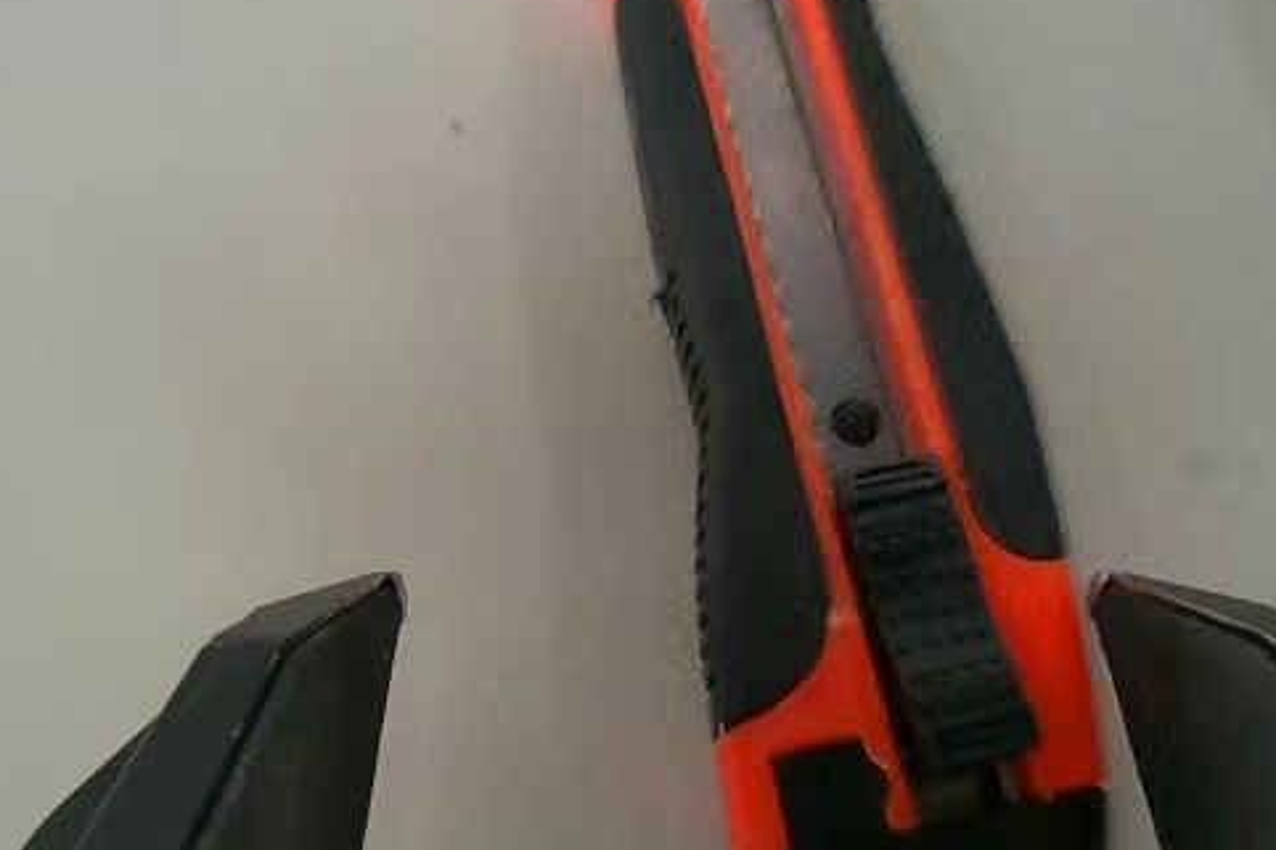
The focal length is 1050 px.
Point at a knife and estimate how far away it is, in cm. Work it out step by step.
Location: (840, 451)
Endpoints: (696, 498), (1042, 449)
Apparent span = √((1042 − 696)² + (498 − 449)²) = 349 px
Physical span ≈ 3.6 cm
Distance from the camera = focal length × physical span ÷ apparent span = 1050 × 3.6 ÷ 349 = 10.8 cm
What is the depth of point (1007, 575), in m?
0.103
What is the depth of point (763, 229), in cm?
11.4
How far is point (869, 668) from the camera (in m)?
0.100
